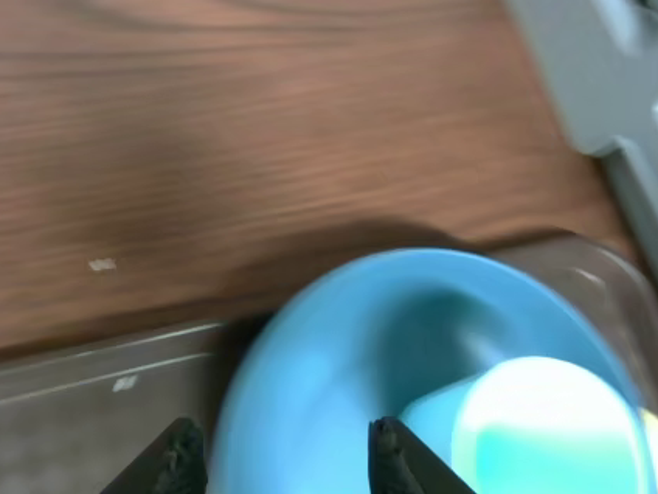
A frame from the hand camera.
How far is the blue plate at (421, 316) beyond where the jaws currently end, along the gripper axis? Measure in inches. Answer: 6.3
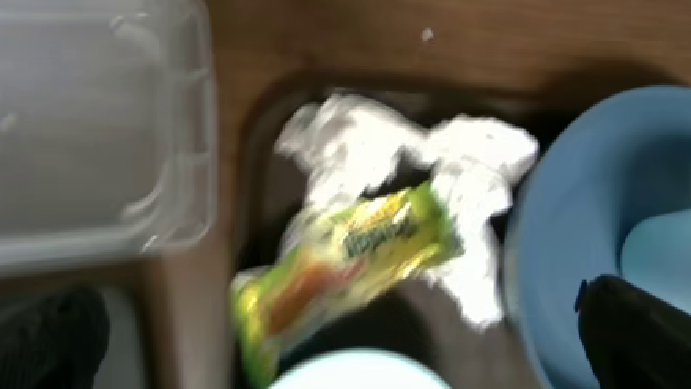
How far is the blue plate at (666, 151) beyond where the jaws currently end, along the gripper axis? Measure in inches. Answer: 8.1
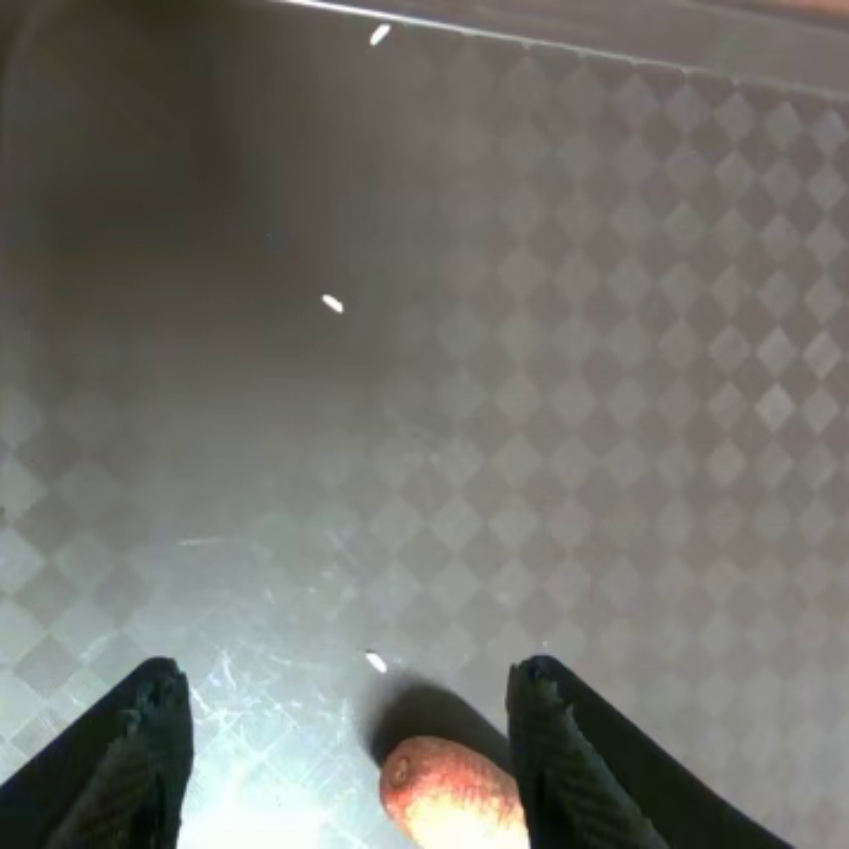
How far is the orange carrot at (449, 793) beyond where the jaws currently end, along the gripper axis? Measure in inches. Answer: 2.5
